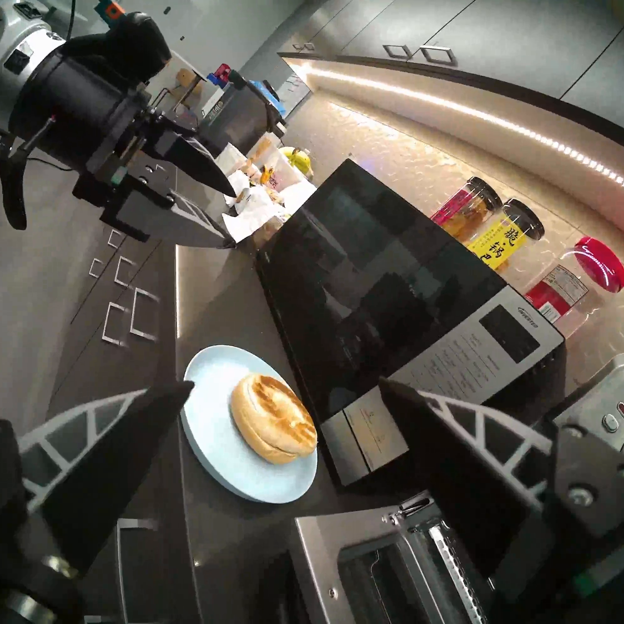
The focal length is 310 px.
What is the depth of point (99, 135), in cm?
17.1
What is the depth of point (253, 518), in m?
0.253
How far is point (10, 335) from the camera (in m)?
0.992
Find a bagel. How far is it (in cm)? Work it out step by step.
Location: (272, 419)
Edges: (242, 376), (297, 457)
Size in pixels = sqrt((297 - 242)^2 + (457 - 376)^2) = 98 px
True size: about 10.1 cm
Depth = focal length * true size / size in pixels = 310 * 10.1 / 98 = 31.9 cm
